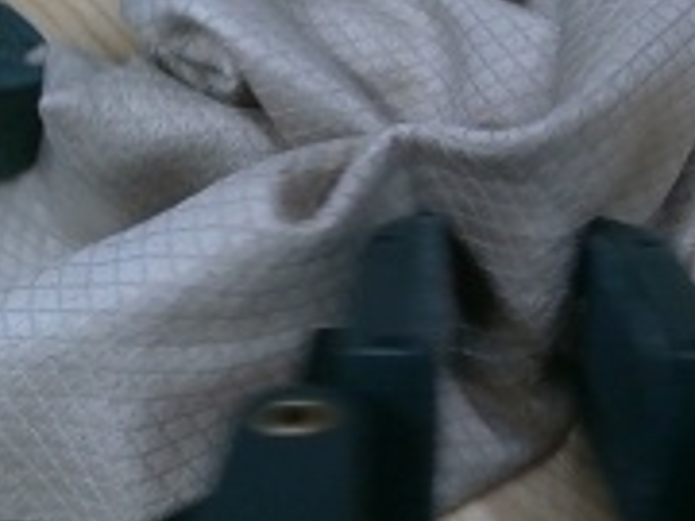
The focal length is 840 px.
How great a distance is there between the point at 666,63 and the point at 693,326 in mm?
31

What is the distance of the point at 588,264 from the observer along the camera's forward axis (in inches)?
3.40

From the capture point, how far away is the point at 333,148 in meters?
0.095

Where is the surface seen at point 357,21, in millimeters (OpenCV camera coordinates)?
(2, -31, 111)

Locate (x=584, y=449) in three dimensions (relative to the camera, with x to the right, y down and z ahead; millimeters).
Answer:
(27, 22, 94)

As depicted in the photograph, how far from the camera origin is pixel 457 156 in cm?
8.5

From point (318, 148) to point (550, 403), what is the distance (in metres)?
0.039

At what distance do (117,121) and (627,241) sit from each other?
0.063 m

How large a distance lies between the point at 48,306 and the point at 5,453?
0.66 inches

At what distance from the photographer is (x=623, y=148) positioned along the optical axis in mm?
87

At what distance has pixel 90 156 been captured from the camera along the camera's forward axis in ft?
0.360

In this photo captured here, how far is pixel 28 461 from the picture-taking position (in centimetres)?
9.1

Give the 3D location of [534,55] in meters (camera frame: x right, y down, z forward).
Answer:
(0.023, -0.025, 0.101)

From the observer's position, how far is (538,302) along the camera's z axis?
0.298ft

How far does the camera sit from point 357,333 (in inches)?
2.89

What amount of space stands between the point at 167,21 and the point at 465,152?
0.141 feet

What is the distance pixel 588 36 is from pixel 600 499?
0.185ft

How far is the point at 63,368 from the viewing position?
8.7 centimetres
